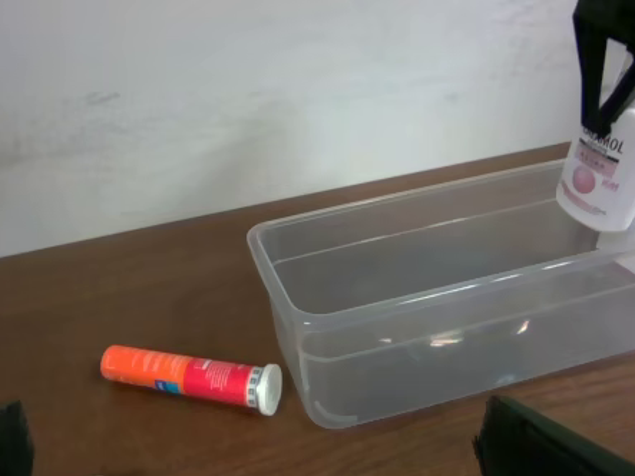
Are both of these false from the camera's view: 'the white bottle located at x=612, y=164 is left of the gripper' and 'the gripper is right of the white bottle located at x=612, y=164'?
Yes.

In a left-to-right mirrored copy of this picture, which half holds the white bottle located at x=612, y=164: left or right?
Left.

